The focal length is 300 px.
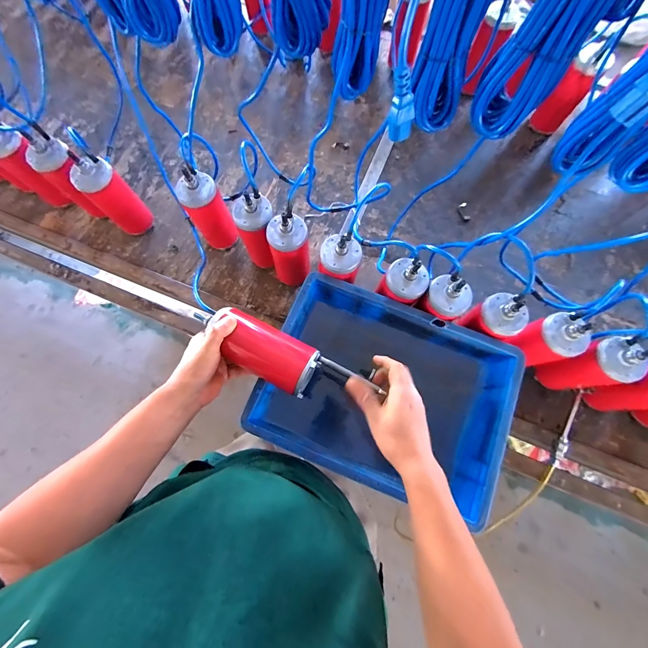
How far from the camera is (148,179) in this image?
759 mm

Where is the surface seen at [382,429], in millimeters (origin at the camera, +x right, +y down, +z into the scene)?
(76, 138, 395)

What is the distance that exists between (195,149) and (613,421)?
3.671ft

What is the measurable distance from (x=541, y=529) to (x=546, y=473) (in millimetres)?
948

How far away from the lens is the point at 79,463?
0.352m

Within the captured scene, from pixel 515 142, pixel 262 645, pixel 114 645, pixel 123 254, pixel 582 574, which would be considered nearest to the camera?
pixel 114 645

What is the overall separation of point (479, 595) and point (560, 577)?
1.370m

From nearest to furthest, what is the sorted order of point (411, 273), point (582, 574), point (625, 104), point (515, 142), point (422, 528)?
point (625, 104) → point (422, 528) → point (411, 273) → point (515, 142) → point (582, 574)

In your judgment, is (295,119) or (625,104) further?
(295,119)

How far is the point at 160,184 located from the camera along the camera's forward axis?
0.760m

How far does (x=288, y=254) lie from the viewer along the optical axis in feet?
1.844

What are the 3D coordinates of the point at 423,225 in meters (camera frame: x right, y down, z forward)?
(0.237, -0.236, 0.721)

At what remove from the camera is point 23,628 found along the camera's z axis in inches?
6.70

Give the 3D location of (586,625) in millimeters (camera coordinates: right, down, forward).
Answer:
(1015, 1167, 1164)

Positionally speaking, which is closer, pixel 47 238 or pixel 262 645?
pixel 262 645

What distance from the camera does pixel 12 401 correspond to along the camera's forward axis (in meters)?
1.307

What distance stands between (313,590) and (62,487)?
0.937ft

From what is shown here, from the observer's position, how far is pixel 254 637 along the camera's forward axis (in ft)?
0.647

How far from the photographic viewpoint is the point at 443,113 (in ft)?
1.330

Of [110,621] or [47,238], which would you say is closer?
[110,621]

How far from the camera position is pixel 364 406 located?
1.348 ft

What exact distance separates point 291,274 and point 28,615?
0.538m

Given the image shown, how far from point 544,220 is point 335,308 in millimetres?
553
